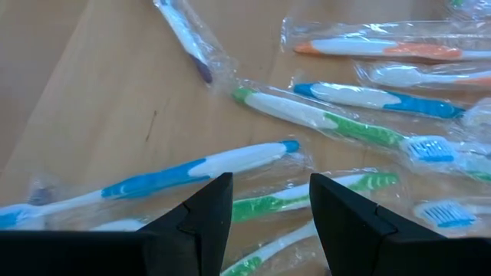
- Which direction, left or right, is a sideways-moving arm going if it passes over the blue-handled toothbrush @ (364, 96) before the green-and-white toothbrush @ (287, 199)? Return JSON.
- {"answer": "left"}
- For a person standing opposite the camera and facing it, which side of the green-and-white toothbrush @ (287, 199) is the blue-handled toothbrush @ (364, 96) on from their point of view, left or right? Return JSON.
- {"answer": "left"}
